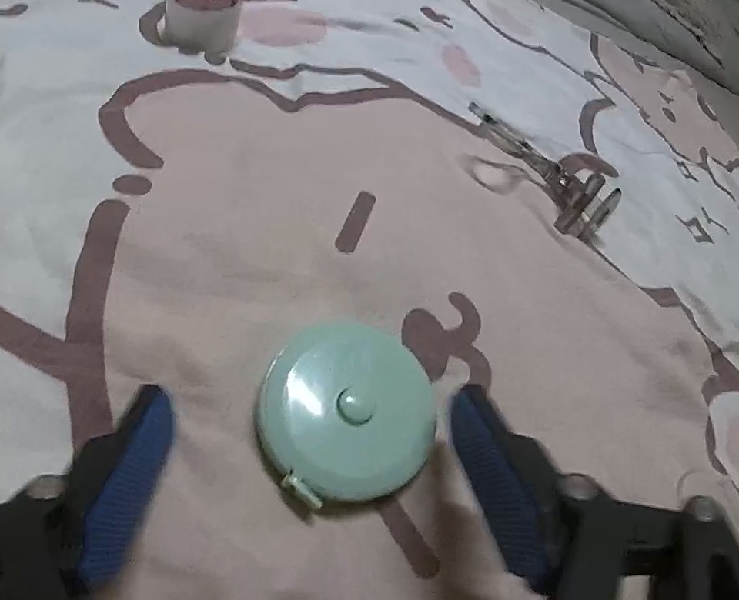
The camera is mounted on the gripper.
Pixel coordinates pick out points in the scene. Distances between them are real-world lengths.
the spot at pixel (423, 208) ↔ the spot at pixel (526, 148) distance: 4 inches
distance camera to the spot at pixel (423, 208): 7 inches
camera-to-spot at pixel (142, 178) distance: 6 inches
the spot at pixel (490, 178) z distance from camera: 9 inches
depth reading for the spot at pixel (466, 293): 7 inches
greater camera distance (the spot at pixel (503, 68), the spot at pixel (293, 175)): the spot at pixel (503, 68)
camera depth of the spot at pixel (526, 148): 10 inches
